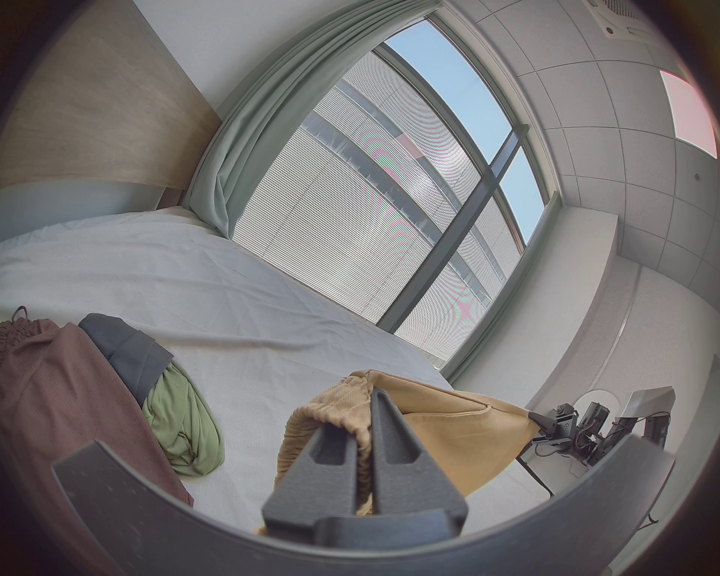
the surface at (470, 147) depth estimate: 124.1 cm
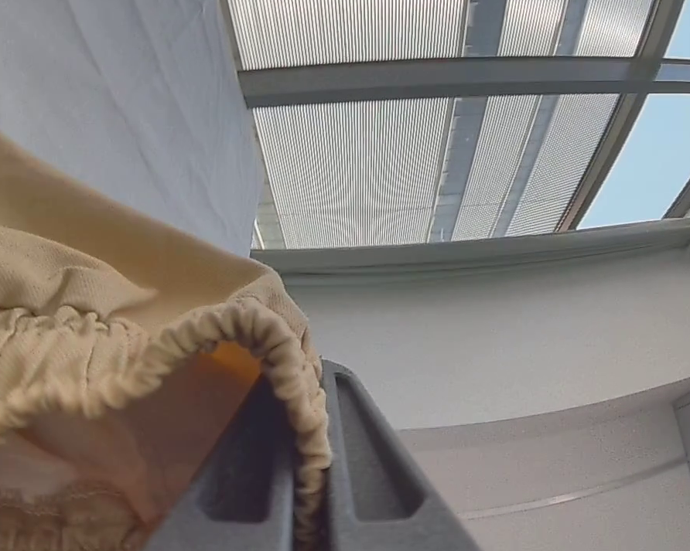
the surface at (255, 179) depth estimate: 146.3 cm
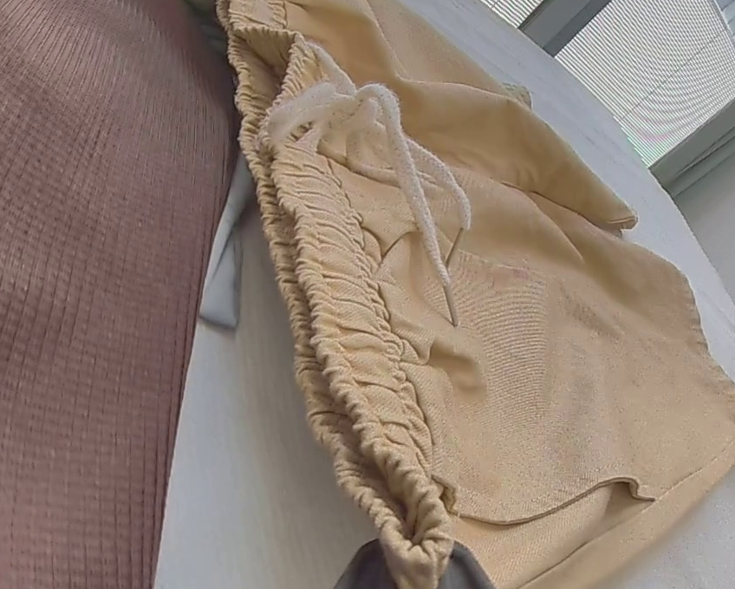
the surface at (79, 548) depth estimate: 6.9 cm
